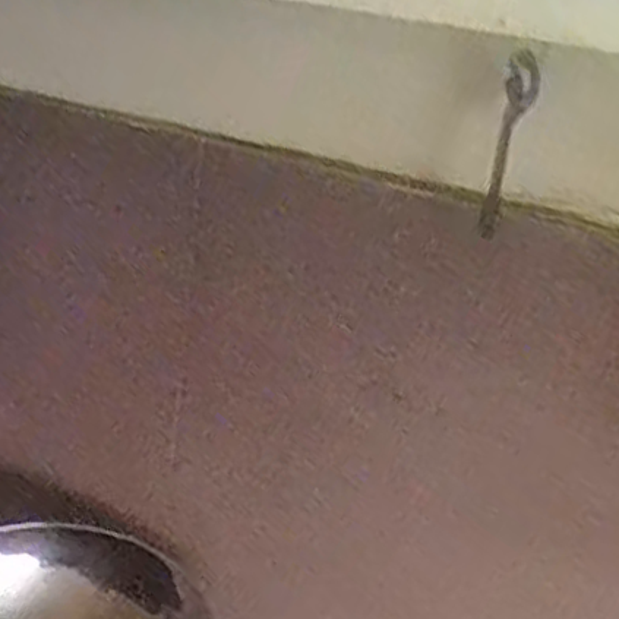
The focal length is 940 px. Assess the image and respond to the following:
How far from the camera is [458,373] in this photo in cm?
78.0

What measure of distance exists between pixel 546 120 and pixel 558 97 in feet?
0.05

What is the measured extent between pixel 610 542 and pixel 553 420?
11.4 cm

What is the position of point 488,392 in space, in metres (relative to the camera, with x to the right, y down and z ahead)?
(0.147, 0.070, 0.786)

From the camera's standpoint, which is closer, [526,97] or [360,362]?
[526,97]

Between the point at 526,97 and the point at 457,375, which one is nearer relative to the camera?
the point at 526,97

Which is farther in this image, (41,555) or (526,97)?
(41,555)

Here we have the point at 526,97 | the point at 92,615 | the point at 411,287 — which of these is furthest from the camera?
the point at 92,615

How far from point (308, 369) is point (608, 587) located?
0.31 meters

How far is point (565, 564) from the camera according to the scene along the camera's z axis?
2.624 ft

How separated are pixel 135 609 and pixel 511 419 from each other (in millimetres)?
380

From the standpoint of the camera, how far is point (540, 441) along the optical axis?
30.77 inches

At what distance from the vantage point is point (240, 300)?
31.51 inches

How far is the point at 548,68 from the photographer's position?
0.58 m

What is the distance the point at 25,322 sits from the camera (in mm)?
1138

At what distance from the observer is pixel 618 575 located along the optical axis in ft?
2.53

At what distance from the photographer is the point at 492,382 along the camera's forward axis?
77.7cm

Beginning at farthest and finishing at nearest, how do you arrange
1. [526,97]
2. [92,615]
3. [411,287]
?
[92,615]
[411,287]
[526,97]

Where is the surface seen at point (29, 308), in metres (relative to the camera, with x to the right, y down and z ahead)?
(-0.328, -0.002, 1.082)

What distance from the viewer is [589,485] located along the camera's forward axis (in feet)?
2.52

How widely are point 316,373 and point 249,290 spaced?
3.85 inches

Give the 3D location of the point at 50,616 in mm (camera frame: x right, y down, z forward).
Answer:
(-237, 282, 824)

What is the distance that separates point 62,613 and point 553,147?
0.58 m
